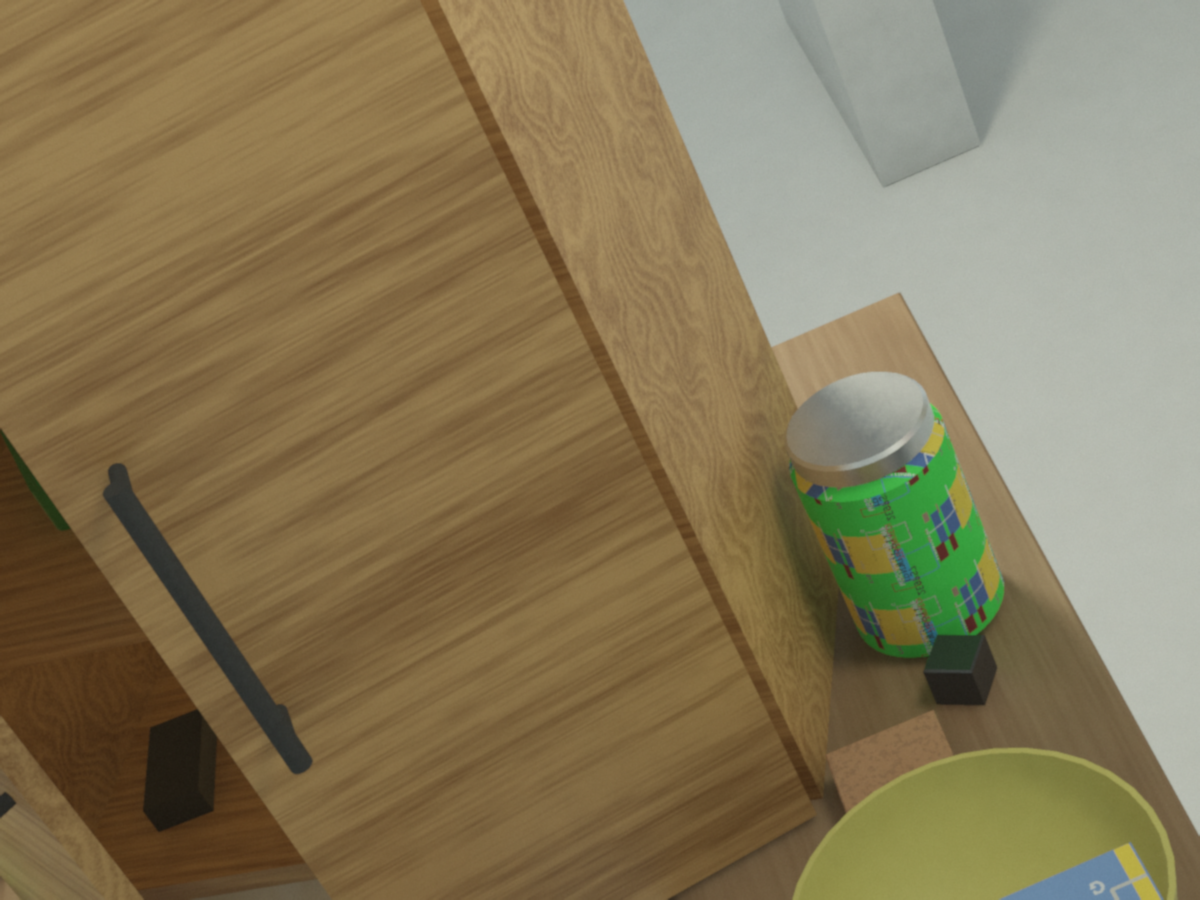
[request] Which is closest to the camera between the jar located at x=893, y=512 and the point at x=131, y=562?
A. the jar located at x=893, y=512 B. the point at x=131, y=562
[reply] B.
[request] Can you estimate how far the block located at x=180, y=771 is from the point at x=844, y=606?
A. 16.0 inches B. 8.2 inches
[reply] A.
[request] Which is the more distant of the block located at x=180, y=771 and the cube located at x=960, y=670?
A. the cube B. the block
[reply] B.
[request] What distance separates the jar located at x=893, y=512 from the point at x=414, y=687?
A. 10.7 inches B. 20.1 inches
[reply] A.
